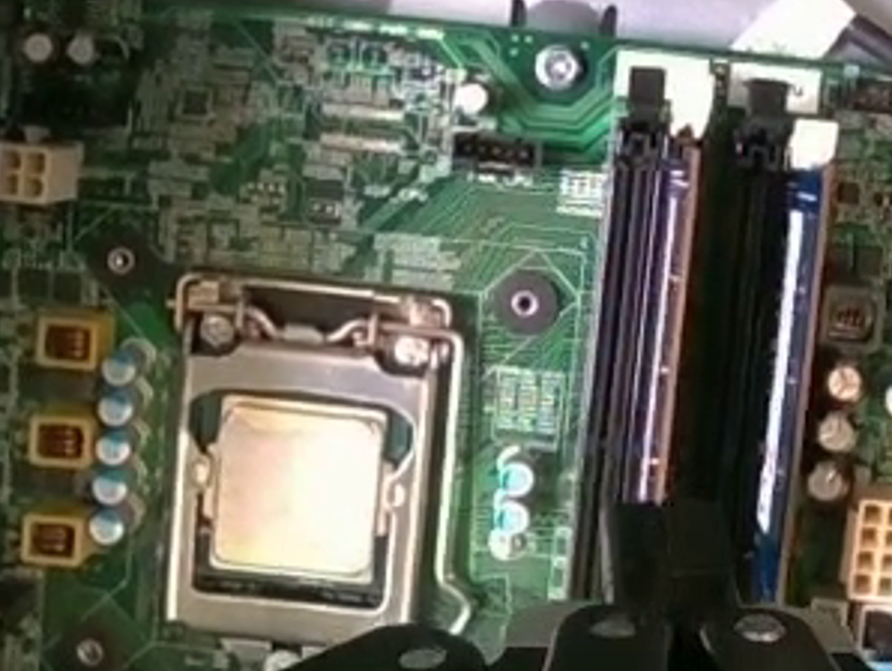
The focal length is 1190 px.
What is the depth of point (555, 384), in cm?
21.9
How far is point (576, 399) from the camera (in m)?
0.219
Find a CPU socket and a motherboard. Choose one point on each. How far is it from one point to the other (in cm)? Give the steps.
CPU socket: at (321, 387), depth ≈ 21.4 cm
Motherboard: at (118, 351), depth ≈ 21.4 cm
Gap across the image ≈ 3.8 cm
Depth gap = 21.4 − 21.4 = 0.0 cm
Straight-line distance = √(gap across the image² + depth gap²) = √(3.8² + 0.0²) = 3.8 cm
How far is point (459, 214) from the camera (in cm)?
21.7
